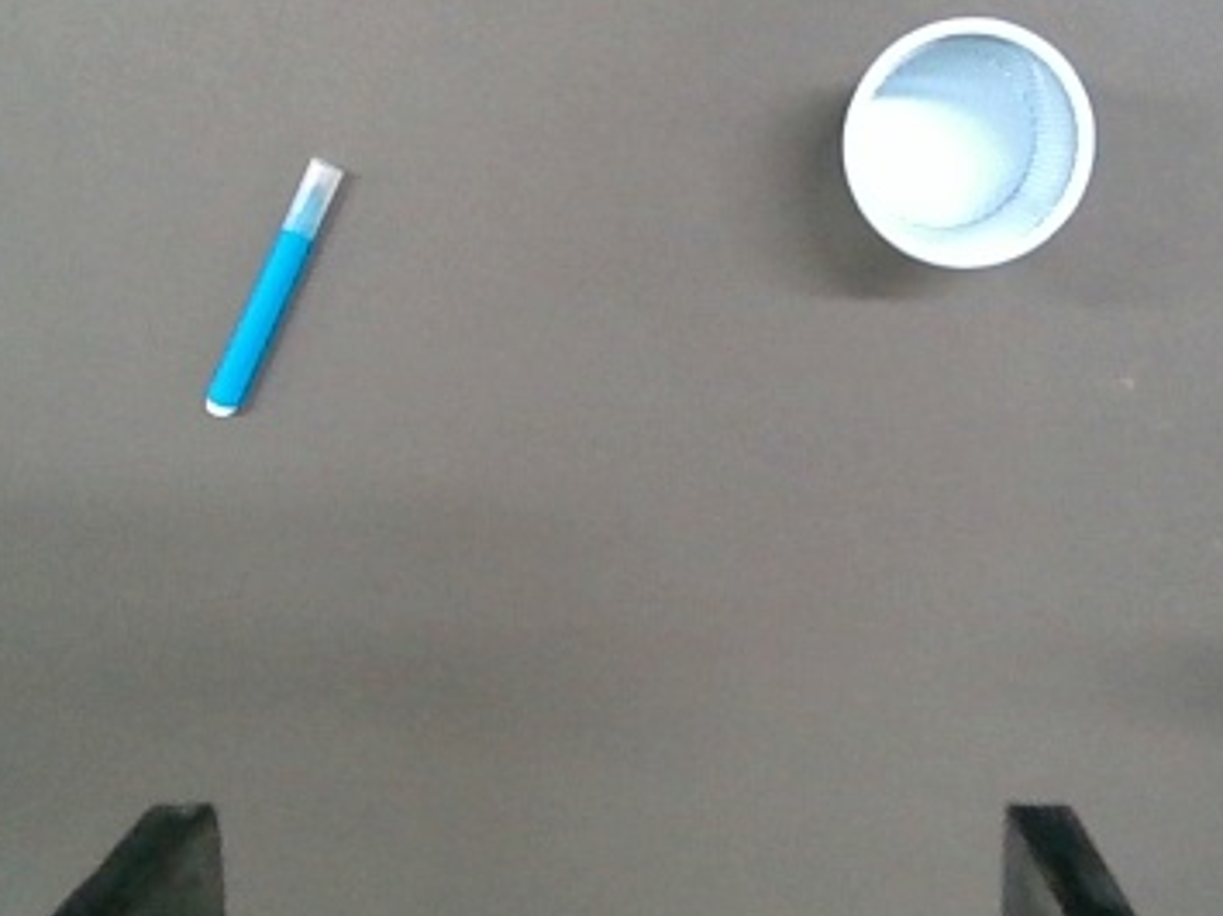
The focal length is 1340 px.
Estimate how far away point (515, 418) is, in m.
0.63
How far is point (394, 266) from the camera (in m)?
0.62
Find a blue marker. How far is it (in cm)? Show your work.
Position in the image: (294, 242)
Edges: (217, 413), (329, 165)
Size in pixels = √((329 - 217)² + (413 - 165)²) = 272 px
Physical size ≈ 13.1 cm
Depth = focal length · physical size / size in pixels = 1340 · 13.1 / 272 = 64.5 cm
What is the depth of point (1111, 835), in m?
0.64
